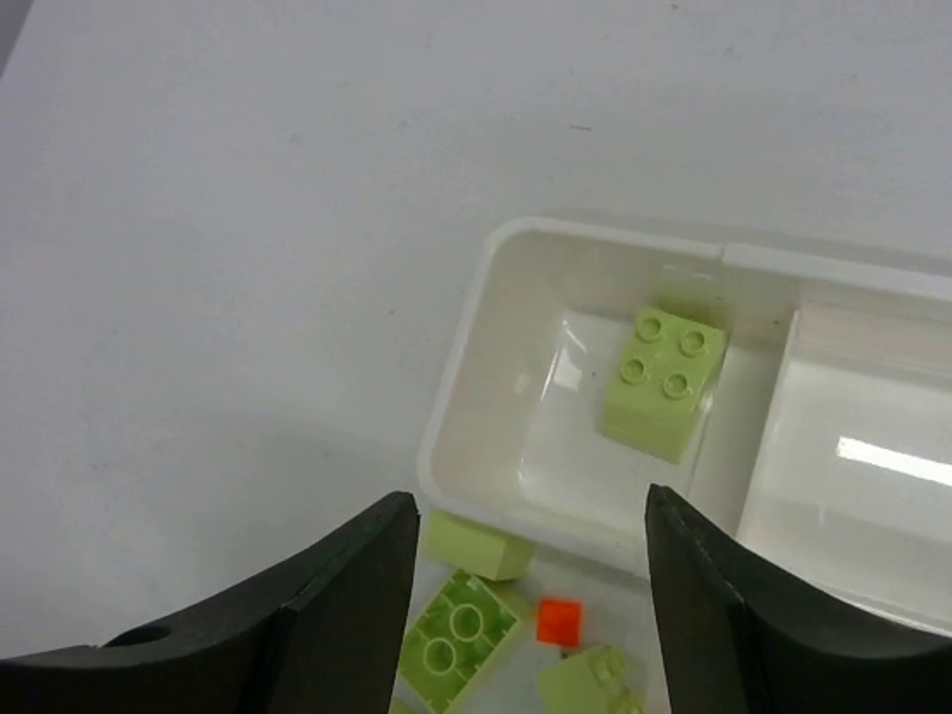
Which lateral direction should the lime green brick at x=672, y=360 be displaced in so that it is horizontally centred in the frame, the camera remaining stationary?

left

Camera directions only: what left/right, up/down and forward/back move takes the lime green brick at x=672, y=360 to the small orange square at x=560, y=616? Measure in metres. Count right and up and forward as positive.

-0.039, -0.094, 0.015

